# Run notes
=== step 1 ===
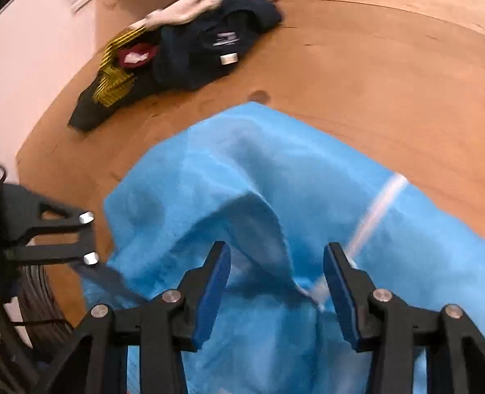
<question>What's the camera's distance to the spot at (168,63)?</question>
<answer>Close to 322 millimetres.</answer>
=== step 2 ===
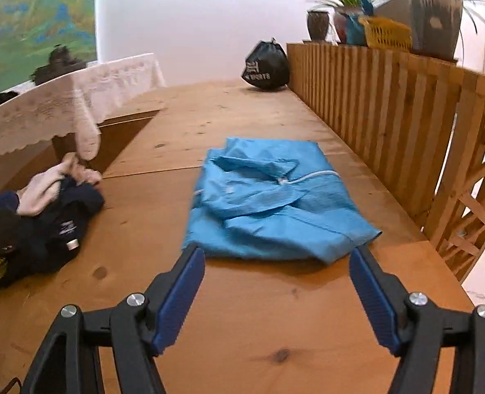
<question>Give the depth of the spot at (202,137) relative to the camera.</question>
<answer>Approximately 777 millimetres.</answer>
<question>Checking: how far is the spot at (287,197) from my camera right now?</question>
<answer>Roughly 422 millimetres from the viewpoint.</answer>
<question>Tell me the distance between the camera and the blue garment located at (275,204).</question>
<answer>412 millimetres, roughly.</answer>
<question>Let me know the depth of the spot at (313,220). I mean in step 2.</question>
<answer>Approximately 367 millimetres.</answer>
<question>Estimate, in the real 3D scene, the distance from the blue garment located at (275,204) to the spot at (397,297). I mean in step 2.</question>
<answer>They're about 341 millimetres apart.</answer>
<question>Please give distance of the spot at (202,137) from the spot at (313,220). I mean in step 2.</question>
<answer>Roughly 522 millimetres.</answer>
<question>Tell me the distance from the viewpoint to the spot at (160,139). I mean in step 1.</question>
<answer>It's 313 millimetres away.</answer>
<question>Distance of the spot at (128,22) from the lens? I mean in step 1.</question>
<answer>Looks like 701 millimetres.</answer>
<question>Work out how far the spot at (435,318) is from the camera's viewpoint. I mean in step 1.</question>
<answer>Its depth is about 60 millimetres.</answer>
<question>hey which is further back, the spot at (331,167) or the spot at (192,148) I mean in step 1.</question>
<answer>The more distant is the spot at (192,148).</answer>
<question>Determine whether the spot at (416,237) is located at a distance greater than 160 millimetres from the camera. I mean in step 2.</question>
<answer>yes</answer>
